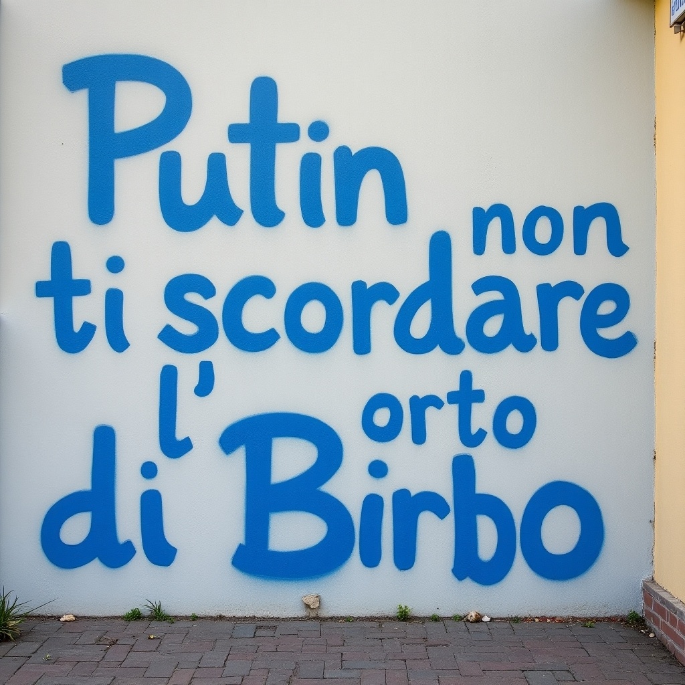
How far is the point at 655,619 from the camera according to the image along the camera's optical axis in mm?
4367

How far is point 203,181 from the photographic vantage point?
4.71 meters

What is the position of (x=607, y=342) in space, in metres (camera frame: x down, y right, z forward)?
(0.00, 1.61, 4.64)

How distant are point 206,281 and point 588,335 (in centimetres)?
235

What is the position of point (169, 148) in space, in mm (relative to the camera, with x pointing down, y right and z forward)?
(-1197, -1065, 4707)

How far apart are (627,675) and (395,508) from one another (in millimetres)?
1518

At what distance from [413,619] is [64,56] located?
406 cm

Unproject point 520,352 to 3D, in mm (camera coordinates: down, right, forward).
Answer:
(63, 1080, 4645)

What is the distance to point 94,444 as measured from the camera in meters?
4.67

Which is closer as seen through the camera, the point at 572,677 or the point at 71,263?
the point at 572,677

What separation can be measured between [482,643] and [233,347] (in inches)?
87.5

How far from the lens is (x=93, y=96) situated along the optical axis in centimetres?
473

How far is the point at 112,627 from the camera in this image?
14.7 ft

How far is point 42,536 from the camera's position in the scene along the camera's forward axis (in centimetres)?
466

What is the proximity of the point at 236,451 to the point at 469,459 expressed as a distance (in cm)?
142

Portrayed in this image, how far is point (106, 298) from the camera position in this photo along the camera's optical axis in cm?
470

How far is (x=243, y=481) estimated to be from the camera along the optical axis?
4.64 metres

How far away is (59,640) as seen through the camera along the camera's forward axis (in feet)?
14.0

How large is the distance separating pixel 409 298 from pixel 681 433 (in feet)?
5.60

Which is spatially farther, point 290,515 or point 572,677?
point 290,515
